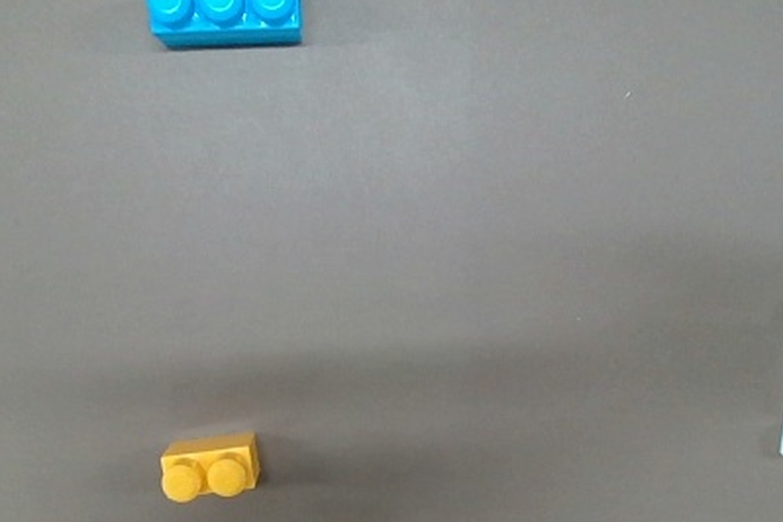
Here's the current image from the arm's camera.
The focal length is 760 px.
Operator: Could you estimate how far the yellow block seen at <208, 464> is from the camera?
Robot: Around 52.8 cm.
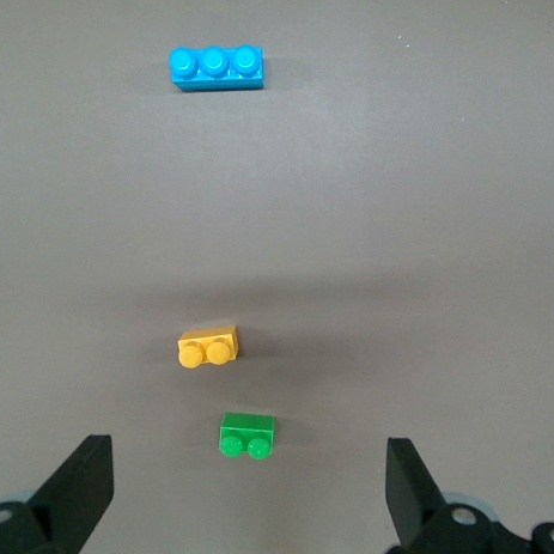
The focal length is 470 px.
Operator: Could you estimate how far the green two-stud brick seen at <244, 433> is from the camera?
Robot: Around 54.0 cm.
